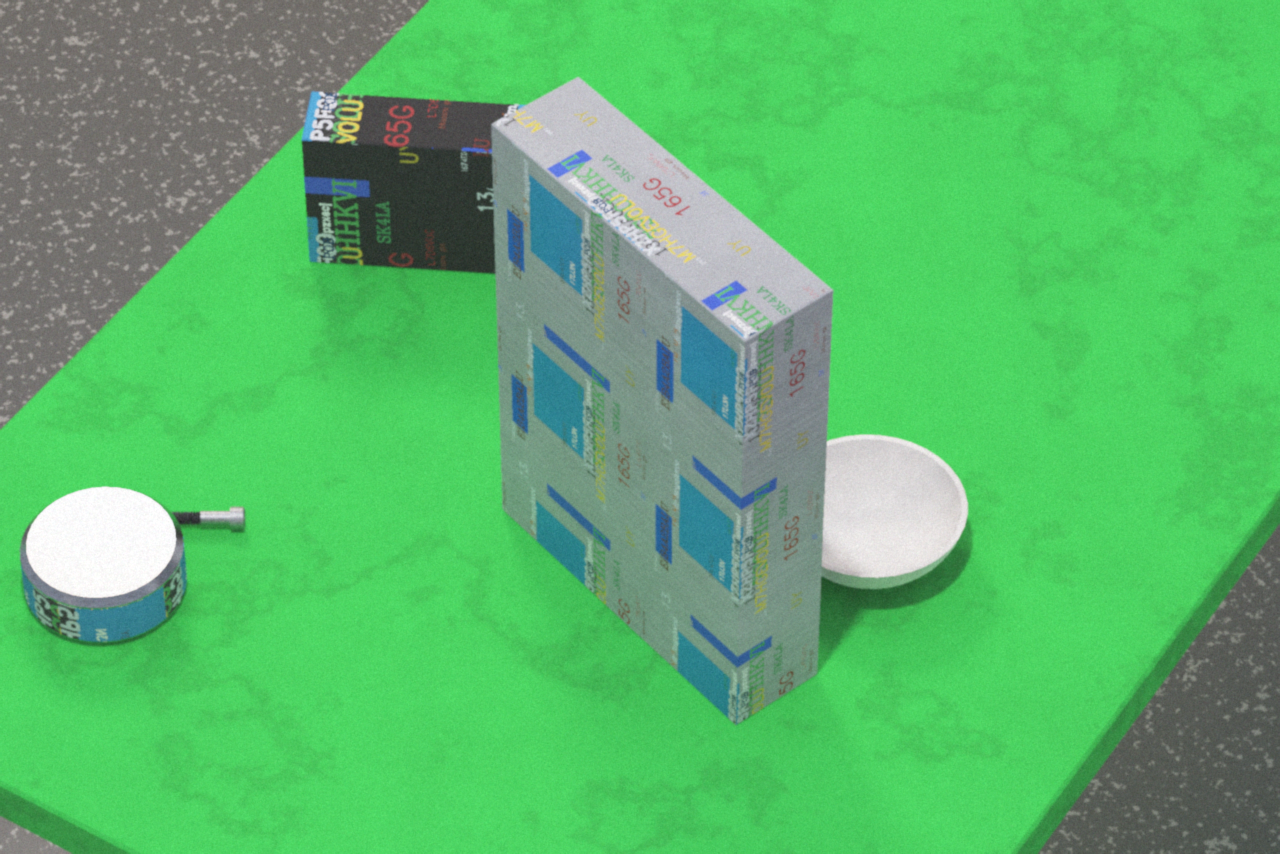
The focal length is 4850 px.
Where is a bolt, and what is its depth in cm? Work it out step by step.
Location: (214, 517)
Endpoints: (176, 518), (245, 518)
Size in the image = 245 - 176 = 69 px
True size ~ 3.7 cm
Depth = focal length * true size / size in the image = 4850 * 3.7 / 69 = 260.1 cm
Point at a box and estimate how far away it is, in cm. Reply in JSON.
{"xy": [661, 396], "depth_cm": 236.9}
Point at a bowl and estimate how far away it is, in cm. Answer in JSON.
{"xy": [887, 511], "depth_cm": 257.4}
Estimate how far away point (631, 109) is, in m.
2.797
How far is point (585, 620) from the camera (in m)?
2.526
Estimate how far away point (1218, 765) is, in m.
3.437
